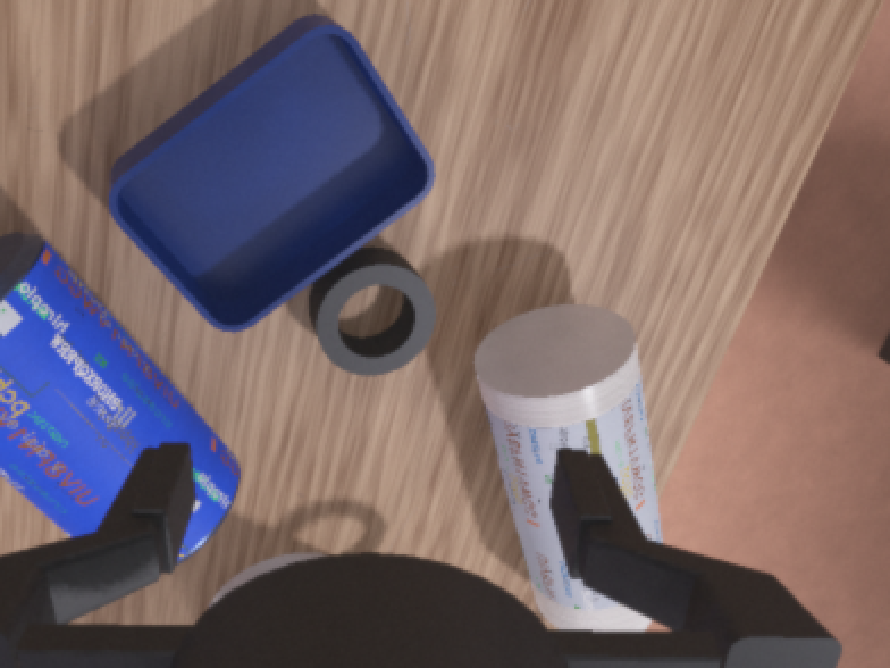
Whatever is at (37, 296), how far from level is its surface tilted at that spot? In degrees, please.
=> 54°
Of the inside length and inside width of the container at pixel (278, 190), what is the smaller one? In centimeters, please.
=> 6.6 centimeters
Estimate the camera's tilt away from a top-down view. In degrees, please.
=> 33°
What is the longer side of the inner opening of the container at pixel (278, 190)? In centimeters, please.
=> 9.6 centimeters
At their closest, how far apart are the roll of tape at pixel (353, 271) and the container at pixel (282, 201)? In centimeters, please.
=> 0.9 centimeters
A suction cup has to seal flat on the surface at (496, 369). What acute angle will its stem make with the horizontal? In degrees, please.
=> 0°
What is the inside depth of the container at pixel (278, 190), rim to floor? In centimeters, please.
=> 2.3 centimeters
